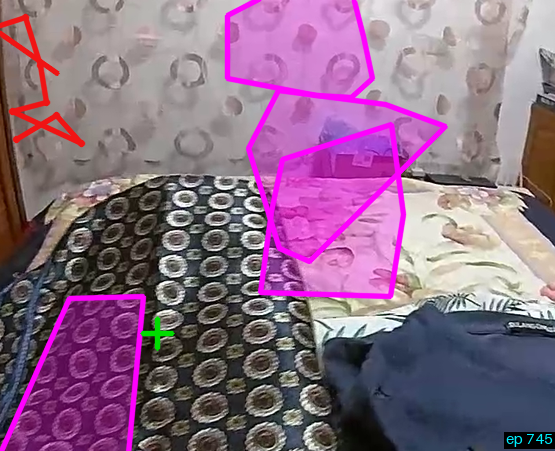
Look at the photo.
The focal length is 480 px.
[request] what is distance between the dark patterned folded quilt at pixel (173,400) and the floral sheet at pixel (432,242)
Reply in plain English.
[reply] The real-world distance between the dark patterned folded quilt at pixel (173,400) and the floral sheet at pixel (432,242) is approximately 0.97 m.
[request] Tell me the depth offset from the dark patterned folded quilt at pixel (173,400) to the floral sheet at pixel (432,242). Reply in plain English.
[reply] The depth of the floral sheet at pixel (432,242) minus the depth of the dark patterned folded quilt at pixel (173,400) comes out to 0.88 m.
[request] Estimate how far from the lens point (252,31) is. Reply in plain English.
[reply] The distance between the camera and point (252,31) comes out to 1.80 m.
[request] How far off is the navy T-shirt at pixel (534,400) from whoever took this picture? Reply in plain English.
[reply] The distance between the camera and the navy T-shirt at pixel (534,400) comes out to 0.27 m.
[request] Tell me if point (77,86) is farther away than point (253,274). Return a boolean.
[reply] true
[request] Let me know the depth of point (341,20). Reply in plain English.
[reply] In this image, the depth of point (341,20) is roughly 1.82 m.
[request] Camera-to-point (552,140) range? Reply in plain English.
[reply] The estimated depth of point (552,140) from the camera is 1.87 m.
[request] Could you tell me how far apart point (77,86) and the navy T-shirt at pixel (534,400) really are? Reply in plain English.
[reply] The straight-line distance between point (77,86) and the navy T-shirt at pixel (534,400) is 1.93 m.
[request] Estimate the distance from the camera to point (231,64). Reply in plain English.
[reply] From the look of it, point (231,64) is 1.84 m from the camera.
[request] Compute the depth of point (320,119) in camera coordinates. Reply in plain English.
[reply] From the lens, point (320,119) is about 1.96 m away.
